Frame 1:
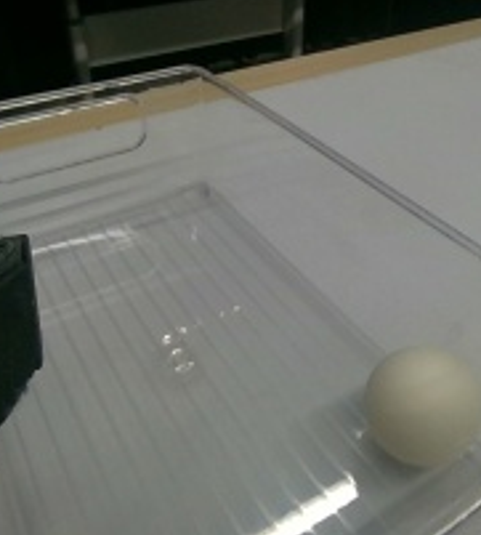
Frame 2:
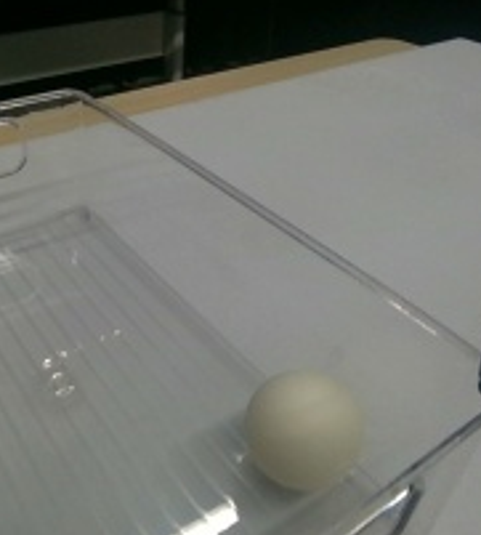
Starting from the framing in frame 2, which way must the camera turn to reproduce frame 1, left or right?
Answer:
left
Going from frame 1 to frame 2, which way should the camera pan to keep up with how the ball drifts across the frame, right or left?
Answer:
left
